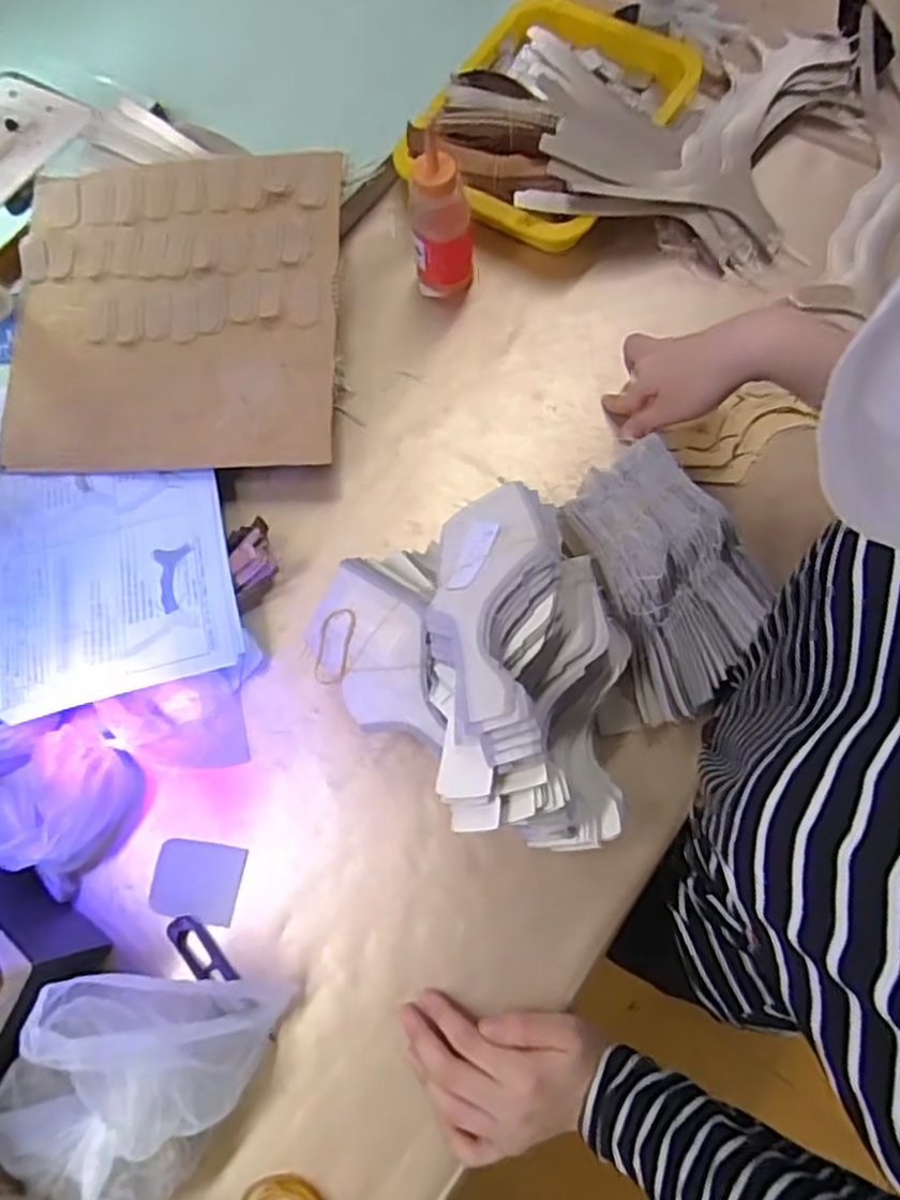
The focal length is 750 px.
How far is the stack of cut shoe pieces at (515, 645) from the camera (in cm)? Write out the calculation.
Endpoints: (528, 487), (528, 843)
Physical span ≈ 22.4 cm
Span in pixels = 843 − 487 = 356 px
Depth = focal length × physical span / span in pixels = 750 × 22.4 / 356 = 47.2 cm
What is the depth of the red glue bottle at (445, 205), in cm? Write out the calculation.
Endpoints: (428, 131), (451, 299)
Physical span ≈ 14.2 cm
Span in pixels = √((451 − 428)² + (299 − 131)²) = 170 px
Depth = focal length × physical span / span in pixels = 750 × 14.2 / 170 = 62.6 cm
